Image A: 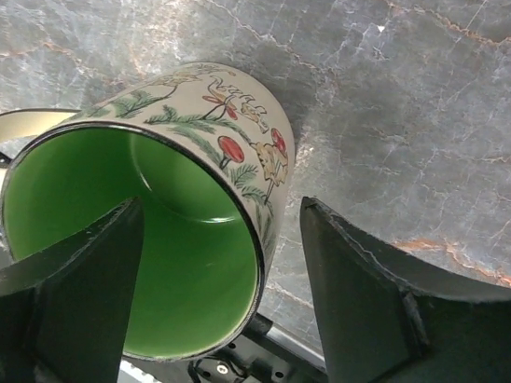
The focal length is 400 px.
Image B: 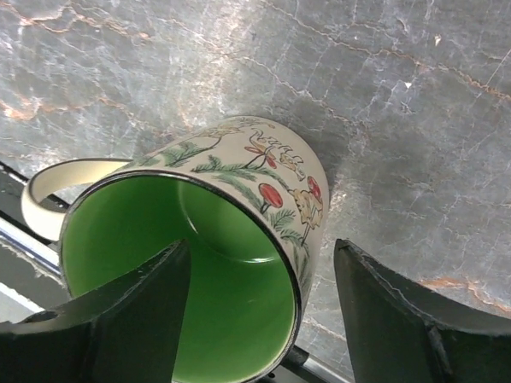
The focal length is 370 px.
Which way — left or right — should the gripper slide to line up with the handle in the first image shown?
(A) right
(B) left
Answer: B
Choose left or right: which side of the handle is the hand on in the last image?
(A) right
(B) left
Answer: A
